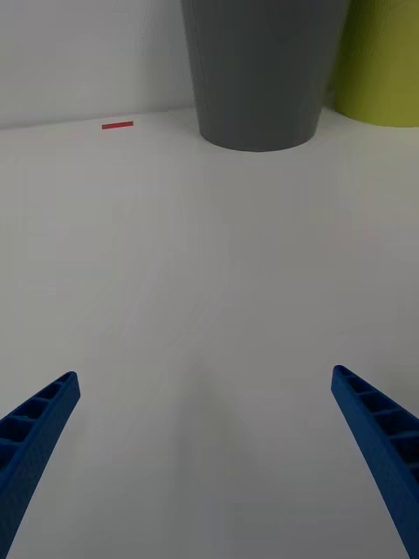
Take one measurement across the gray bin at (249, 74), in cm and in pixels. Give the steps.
Physical size ≈ 15.6 cm
Opposite edges: (192, 75), (329, 75)
Apparent size = 329 − 192 = 137 px
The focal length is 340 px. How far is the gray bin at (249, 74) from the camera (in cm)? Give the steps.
Depth = focal length × physical size ÷ apparent size = 340 × 15.6 ÷ 137 = 38.7 cm
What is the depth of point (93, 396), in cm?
19.1
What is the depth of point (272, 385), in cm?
19.0
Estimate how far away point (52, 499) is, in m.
0.155
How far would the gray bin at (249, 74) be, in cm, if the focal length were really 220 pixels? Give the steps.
Depth = focal length × physical size ÷ apparent size = 220 × 15.6 ÷ 137 = 25.1 cm
